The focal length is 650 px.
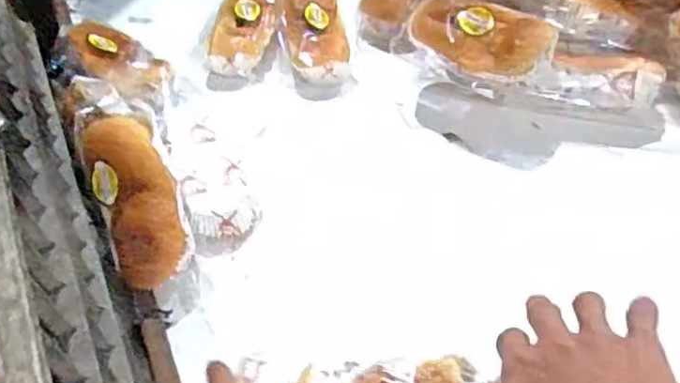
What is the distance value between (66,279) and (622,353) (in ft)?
1.037

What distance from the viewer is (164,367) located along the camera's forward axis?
0.523 meters

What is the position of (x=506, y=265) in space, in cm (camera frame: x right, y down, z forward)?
(14.7, 6.5, 57.0)

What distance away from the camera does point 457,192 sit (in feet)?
1.999

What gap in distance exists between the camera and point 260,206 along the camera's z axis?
0.592 metres

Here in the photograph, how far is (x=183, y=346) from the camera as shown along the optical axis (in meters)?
0.533

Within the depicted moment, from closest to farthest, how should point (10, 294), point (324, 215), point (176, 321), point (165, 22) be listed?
point (10, 294)
point (176, 321)
point (324, 215)
point (165, 22)

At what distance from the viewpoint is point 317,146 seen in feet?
2.075

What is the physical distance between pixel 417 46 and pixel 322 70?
109 mm

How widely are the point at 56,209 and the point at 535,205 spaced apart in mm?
407

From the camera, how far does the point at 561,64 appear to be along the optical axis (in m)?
0.615

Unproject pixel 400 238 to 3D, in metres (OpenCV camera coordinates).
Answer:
(0.056, 0.043, 0.591)

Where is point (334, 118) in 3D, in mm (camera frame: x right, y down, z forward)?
(-6, -74, 661)

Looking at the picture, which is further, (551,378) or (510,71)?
(510,71)

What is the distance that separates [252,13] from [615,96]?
1.277 feet

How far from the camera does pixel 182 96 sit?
25.46 inches

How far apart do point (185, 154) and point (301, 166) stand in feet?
0.353

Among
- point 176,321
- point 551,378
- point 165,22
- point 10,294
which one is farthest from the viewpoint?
point 165,22

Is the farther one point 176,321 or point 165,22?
point 165,22

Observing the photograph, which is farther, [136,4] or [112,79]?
[136,4]

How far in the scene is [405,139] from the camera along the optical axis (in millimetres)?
645

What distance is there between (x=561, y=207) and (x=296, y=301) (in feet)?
0.831

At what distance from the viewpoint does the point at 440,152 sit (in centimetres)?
63.3
